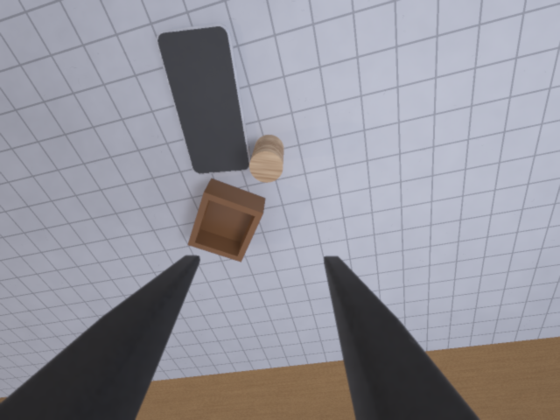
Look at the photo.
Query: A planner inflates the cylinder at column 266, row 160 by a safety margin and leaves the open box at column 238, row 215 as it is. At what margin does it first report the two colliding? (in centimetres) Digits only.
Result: 4.6
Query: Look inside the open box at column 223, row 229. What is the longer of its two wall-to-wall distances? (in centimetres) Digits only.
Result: 6.9
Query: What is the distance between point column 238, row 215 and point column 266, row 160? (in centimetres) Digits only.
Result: 11.5
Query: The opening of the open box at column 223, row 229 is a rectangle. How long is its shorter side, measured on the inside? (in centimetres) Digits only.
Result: 5.7
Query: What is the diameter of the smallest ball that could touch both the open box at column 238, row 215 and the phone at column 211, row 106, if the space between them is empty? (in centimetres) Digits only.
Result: 0.8
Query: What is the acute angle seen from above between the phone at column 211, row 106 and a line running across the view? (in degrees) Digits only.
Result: 84
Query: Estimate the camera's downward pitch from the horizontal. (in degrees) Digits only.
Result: 58
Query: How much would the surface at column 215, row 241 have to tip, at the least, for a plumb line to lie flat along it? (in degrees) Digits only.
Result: 0
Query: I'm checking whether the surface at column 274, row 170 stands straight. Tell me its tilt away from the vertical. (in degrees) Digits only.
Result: 90
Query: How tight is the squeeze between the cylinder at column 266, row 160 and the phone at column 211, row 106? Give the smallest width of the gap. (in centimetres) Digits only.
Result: 0.6
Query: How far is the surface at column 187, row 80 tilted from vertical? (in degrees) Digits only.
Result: 90
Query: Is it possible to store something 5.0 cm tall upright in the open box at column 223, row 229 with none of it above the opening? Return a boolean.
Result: false
